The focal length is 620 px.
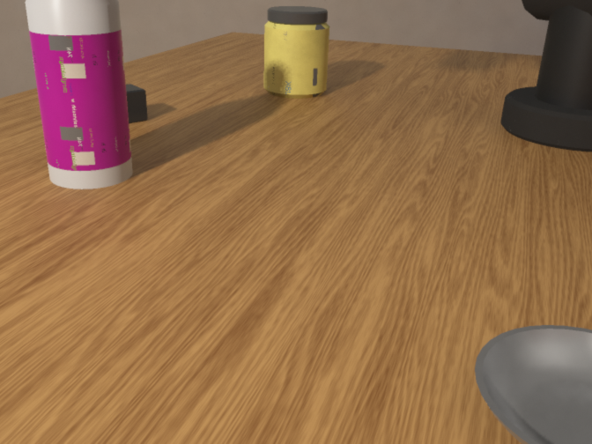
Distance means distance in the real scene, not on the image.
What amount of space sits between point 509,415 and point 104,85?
355 millimetres

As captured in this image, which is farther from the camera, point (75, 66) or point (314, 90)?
point (314, 90)

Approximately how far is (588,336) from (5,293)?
0.30 m

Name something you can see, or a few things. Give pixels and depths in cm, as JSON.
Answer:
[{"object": "jar", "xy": [296, 51], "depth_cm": 74.6}]

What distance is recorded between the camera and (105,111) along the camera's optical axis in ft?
1.52

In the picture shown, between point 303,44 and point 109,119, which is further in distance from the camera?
point 303,44

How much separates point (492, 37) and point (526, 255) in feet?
8.41

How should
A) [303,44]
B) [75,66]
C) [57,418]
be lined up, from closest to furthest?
[57,418] < [75,66] < [303,44]

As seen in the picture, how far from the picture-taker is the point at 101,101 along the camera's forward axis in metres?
0.46

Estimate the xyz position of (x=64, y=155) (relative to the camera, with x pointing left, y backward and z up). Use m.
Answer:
(0.177, -0.470, 0.051)

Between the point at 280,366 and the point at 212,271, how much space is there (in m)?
0.10

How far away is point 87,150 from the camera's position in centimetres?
46.8

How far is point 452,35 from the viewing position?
2711 millimetres

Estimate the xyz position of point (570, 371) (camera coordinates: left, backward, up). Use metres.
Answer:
(-0.124, -0.285, -0.068)

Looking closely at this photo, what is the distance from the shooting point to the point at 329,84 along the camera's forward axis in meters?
0.86

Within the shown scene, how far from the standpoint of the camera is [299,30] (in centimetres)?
73.6

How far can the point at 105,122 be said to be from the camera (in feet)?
1.53

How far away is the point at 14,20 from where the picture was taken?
100.51 inches
